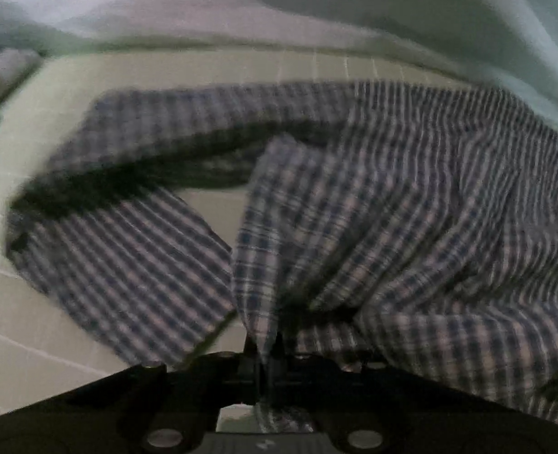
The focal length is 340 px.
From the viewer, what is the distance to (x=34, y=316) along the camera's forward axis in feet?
0.511

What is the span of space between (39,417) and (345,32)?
0.472 m

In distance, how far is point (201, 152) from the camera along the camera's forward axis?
0.719 feet

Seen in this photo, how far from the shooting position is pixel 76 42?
0.342 m

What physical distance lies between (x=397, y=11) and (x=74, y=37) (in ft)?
1.440

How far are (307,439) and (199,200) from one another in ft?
0.605

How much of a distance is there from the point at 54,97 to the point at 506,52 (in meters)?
0.619

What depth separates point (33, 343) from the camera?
0.147 meters

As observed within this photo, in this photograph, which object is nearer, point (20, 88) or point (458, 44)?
point (20, 88)

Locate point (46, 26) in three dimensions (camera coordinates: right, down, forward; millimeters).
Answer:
(-315, -287, 327)

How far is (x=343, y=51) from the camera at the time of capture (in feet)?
1.217

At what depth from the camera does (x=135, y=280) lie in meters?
0.176

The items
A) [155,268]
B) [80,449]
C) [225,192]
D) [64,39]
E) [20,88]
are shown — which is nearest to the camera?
[80,449]

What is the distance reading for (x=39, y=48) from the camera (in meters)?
0.332

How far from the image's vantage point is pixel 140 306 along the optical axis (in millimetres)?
167

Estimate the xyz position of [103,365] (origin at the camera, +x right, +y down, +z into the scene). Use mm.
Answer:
(-90, 70, 147)

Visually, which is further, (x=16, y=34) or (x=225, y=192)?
(x=16, y=34)

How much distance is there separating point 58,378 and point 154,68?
0.293m

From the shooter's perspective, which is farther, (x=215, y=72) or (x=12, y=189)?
(x=215, y=72)

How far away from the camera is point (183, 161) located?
220 mm

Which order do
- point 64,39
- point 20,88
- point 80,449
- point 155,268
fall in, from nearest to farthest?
point 80,449
point 155,268
point 20,88
point 64,39

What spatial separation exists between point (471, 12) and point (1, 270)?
23.44 inches

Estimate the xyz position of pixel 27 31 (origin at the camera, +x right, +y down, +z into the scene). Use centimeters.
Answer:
(-34.7, -28.7, 32.0)
